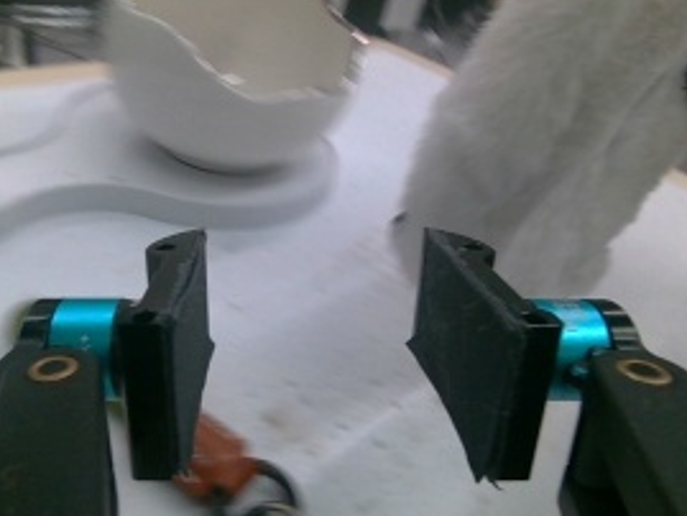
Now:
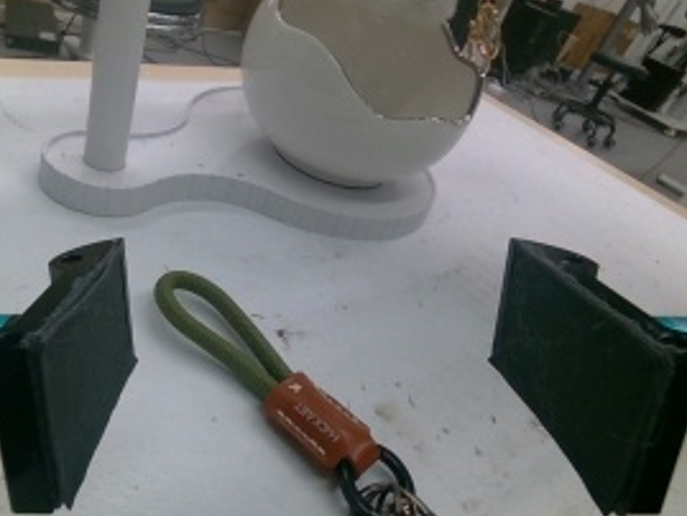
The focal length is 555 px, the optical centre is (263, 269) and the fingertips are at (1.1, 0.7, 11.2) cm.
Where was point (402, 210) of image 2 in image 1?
[298, 191]
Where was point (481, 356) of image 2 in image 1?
[392, 339]
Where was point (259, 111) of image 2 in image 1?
[129, 106]
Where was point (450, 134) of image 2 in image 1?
[331, 103]
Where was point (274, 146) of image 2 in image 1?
[154, 142]
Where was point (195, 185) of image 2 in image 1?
[65, 197]
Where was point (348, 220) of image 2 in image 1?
[240, 211]
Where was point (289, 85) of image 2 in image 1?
[149, 75]
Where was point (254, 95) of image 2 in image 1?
[121, 90]
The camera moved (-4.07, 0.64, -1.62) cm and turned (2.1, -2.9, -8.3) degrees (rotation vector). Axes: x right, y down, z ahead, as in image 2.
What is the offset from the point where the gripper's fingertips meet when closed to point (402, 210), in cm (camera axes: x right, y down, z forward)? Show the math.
Match in image 1: (298, 191)
Lens distortion: small
With the camera's turn undone = (298, 191) rotated by (-2.1, 2.9, 8.3) degrees = (335, 219)
Parallax in x = 335 - 402 = -67 px
Pixels from centre = 335 - 263 = 72 px
Depth = (focal length × move right - pixels from centre × move ahead) / parallax = (555 × (-4.07) - 72 × (-1.62)) / (-67) = (-2258.85 - (-116.64)) / (-67) = -2142.21 / (-67) = 32.0 cm
Right of the camera = (x - centre x) × depth / focal length = (402 - 263) × 32.0 / 555 = 8.0 cm
Down from the camera = (y - centre y) × depth / focal length = (210 - 269) × 32.0 / 555 = -3.4 cm
Offset = (right, down, depth) - fingertips = (8.0, -3.4, 32.0) - (1.1, 0.7, 11.2) = (6.9, -4.1, 20.8) cm
If I closed now, would that point be between the fingertips? no
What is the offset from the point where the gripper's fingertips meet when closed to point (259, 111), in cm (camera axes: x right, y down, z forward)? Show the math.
Match in image 1: (129, 106)
Lens distortion: small
With the camera's turn undone = (129, 106) rotated by (-2.1, 2.9, 8.3) degrees = (182, 114)
Parallax in x = 182 - 259 = -77 px
Pixels from centre = 182 - 263 = -81 px
Depth = (focal length × move right - pixels from centre × move ahead) / parallax = (555 × (-4.07) - (-81) × (-1.62)) / (-77) = (-2258.85 - 131.22) / (-77) = -2390.07 / (-77) = 31.0 cm
Right of the camera = (x - centre x) × depth / focal length = (259 - 263) × 31.0 / 555 = -0.2 cm
Down from the camera = (y - centre y) × depth / focal length = (111 - 269) × 31.0 / 555 = -8.8 cm
Offset = (right, down, depth) - fingertips = (-0.2, -8.8, 31.0) - (1.1, 0.7, 11.2) = (-1.3, -9.5, 19.8) cm
If I closed now, would that point be between the fingertips? no
